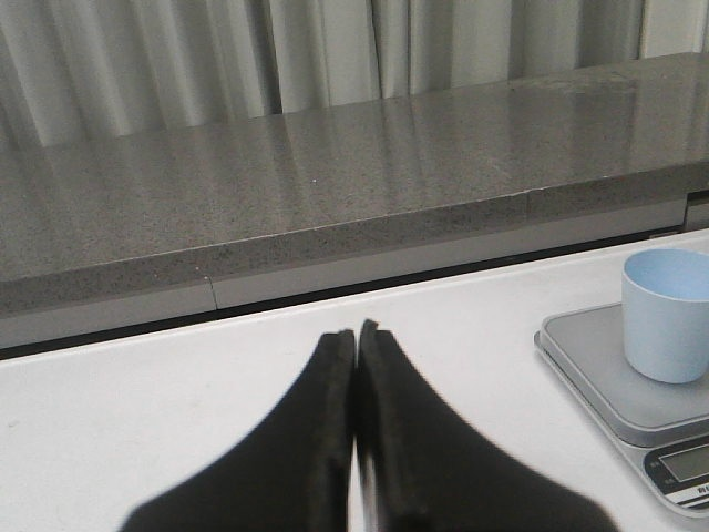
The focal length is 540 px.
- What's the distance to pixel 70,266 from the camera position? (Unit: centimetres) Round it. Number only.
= 58
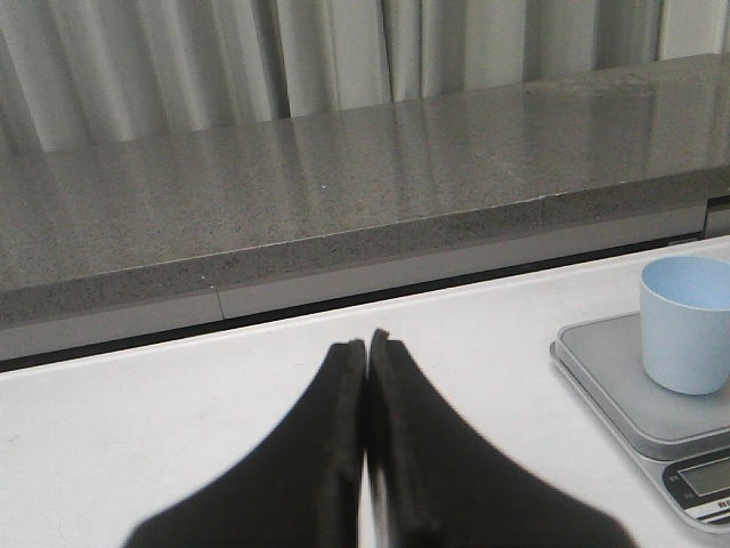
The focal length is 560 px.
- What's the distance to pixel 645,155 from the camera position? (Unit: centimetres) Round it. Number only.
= 70
